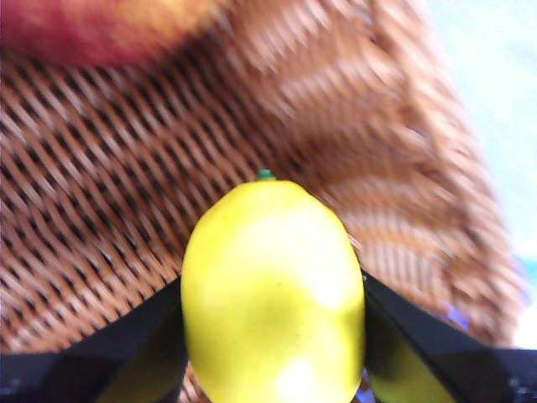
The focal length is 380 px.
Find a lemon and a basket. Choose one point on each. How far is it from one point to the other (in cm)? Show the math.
Lemon: pixel (273, 287), depth ≈ 8.8 cm
Basket: pixel (329, 92), depth ≈ 12.4 cm
Offset across the image ≈ 5.8 cm
Depth offset = 12.4 - 8.8 = 3.6 cm
Straight-line distance = √(offset across the image² + depth offset²) = √(5.8² + 3.6²) = 6.8 cm
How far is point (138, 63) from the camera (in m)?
0.139
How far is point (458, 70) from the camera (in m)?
0.173
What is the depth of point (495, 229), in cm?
11.9
